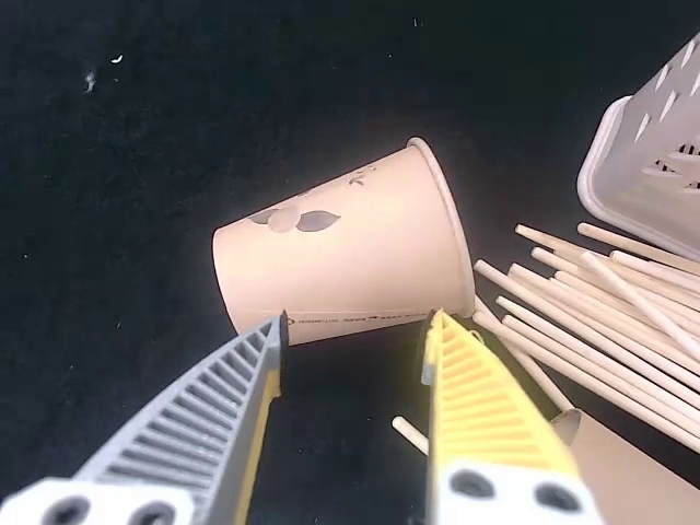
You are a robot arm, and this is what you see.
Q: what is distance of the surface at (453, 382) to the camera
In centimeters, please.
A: 10.7
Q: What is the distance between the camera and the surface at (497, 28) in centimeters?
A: 26.4
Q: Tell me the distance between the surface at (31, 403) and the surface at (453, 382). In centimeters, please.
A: 19.7
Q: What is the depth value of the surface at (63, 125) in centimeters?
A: 24.9
